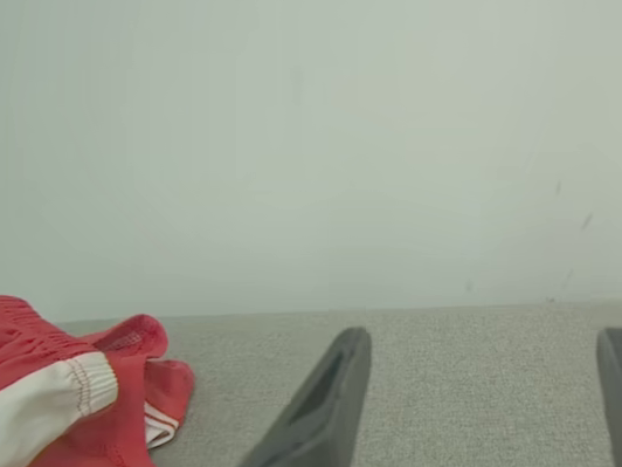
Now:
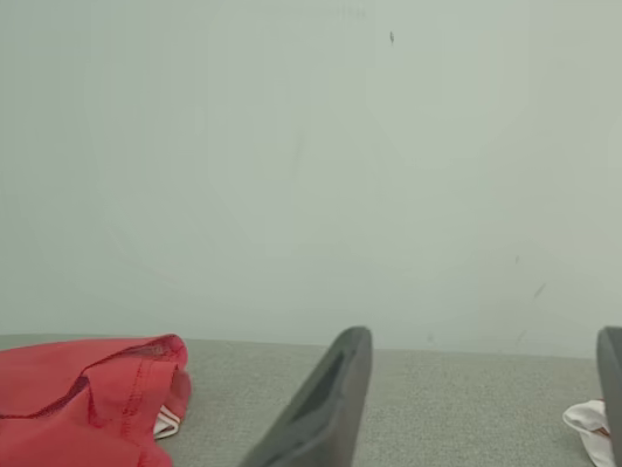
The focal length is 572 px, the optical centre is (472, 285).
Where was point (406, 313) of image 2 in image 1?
[439, 260]
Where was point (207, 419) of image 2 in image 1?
[211, 419]
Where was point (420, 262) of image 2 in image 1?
[449, 203]
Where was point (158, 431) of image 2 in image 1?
[150, 439]
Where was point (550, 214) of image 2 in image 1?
[594, 133]
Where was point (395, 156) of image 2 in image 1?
[408, 81]
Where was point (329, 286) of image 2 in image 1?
[351, 238]
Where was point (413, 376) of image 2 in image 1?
[448, 342]
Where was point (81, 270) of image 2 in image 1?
[84, 245]
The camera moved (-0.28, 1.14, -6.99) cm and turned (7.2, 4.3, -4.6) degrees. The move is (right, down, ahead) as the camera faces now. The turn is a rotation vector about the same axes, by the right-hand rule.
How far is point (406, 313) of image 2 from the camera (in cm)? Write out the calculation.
Match in image 1: (439, 260)
Lens distortion: small
With the camera's turn undone = (439, 260) rotated by (-7.2, -4.3, 4.6) degrees = (395, 328)
Parallax in y = 328 - 313 = 15 px
Pixels from centre = 328 - 285 = 43 px
Depth = (focal length * move down - pixels from centre * move ahead) / parallax = (572 * 1.14 - 43 * (-6.99)) / 15 = (652.08 - (-300.57)) / 15 = 952.65 / 15 = 63.5 cm
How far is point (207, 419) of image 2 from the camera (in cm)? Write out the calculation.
Match in image 1: (211, 419)
Lens distortion: small
With the camera's turn undone = (211, 419) rotated by (-7.2, -4.3, 4.6) degrees = (132, 479)
Parallax in x = 132 - 207 = -75 px
Pixels from centre = 132 - 472 = -340 px
Depth = (focal length * move right - pixels from centre * move ahead) / parallax = (572 * (-0.28) - (-340) * (-6.99)) / (-75) = (-160.16 - 2376.6) / (-75) = -2536.76 / (-75) = 33.8 cm
